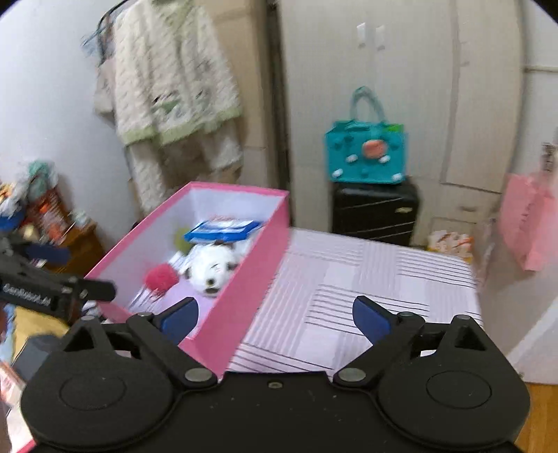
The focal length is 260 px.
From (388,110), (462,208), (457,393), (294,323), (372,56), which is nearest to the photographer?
(457,393)

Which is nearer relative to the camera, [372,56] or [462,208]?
[372,56]

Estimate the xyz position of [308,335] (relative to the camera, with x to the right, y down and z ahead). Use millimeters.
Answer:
(46, 127, 337)

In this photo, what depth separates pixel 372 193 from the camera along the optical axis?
0.90 metres

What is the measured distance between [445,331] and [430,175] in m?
1.14

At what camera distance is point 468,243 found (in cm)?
100.0

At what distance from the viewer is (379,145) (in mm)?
797

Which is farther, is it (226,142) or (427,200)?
(226,142)

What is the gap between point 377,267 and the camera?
1.395ft

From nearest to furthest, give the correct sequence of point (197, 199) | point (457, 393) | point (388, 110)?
point (457, 393) < point (197, 199) < point (388, 110)

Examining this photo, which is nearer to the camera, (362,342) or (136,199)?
(362,342)

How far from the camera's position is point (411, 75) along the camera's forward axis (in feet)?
2.45

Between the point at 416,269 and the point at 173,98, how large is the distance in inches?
37.48

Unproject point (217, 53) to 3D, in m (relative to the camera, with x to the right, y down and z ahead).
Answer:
(-0.244, -0.807, 0.880)

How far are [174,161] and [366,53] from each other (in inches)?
46.83

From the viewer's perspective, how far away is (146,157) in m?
0.88

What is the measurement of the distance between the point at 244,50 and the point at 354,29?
1.683 ft

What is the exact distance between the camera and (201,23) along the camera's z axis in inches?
30.62

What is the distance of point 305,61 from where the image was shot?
33.22 inches

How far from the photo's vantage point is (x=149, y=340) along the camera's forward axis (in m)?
0.07

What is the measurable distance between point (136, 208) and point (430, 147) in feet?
5.20

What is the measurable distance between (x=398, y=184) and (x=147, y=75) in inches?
40.12

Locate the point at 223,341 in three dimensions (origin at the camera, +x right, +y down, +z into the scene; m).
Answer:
(-0.059, 0.116, 0.285)
